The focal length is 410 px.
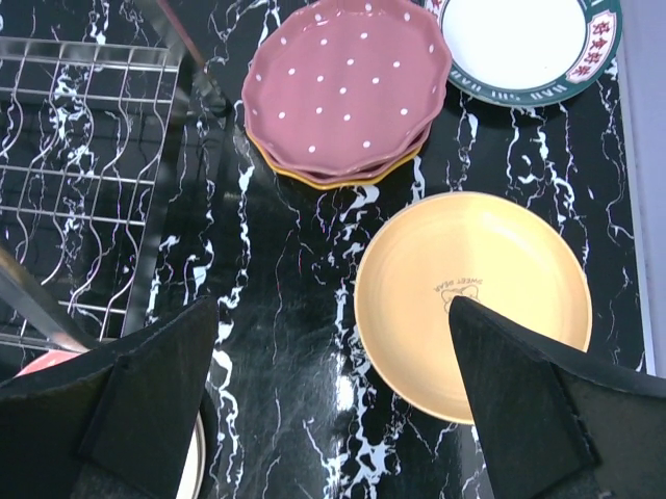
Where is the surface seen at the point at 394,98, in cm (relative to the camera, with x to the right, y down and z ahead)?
(5.3, -14.2, 37.0)

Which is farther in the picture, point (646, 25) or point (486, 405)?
point (646, 25)

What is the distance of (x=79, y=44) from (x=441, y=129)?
0.431m

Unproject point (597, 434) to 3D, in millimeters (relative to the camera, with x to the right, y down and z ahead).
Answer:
(43, 29, 66)

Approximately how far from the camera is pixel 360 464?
14.44 inches

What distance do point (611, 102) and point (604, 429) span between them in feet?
1.515

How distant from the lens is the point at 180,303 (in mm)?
407

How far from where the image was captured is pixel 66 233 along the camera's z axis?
430 mm

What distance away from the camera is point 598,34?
0.412 metres

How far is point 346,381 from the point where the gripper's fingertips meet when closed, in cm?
25.3

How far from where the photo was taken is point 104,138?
448mm

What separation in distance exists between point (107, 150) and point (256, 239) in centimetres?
20.1

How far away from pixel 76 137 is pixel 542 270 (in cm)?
50.7

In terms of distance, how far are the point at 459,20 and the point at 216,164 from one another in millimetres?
303

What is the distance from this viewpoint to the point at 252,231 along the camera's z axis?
41.5cm

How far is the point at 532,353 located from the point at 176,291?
380mm

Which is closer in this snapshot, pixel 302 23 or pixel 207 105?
pixel 302 23

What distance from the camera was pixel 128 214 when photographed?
1.280ft

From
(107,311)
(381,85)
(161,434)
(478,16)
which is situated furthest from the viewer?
(478,16)

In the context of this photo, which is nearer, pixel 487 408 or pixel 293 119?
pixel 487 408

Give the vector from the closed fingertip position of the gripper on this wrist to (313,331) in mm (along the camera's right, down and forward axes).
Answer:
(-21, 55, 243)

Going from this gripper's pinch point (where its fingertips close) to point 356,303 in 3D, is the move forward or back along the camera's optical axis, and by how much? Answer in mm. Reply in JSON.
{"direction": "forward", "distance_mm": 211}

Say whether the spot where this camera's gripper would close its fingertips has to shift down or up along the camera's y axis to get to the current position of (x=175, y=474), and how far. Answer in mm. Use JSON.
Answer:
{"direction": "down", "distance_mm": 41}

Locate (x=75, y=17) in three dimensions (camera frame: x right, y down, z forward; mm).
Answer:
(-313, -284, 482)

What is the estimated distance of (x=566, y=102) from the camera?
41.7cm

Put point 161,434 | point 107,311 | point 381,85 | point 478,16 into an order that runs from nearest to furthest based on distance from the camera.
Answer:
point 161,434 → point 381,85 → point 107,311 → point 478,16

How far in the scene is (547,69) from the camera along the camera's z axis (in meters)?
0.416
